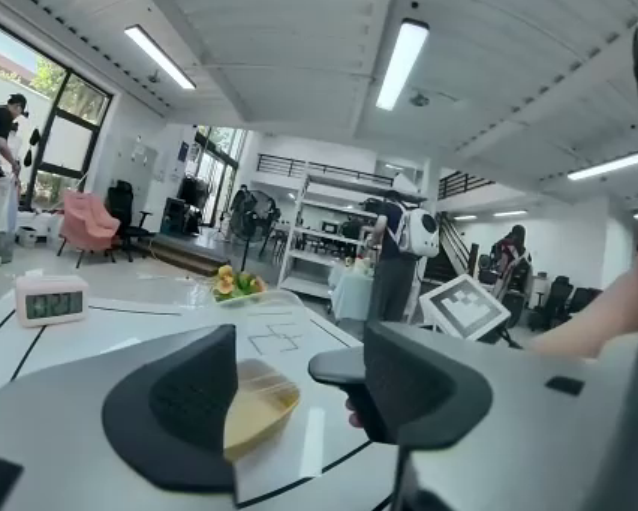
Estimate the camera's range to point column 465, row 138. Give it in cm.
280.8 cm

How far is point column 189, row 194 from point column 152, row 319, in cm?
437.3 cm

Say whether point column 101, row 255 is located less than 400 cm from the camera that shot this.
yes

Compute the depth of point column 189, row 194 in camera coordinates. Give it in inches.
155.4 in

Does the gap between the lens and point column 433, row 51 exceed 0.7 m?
yes

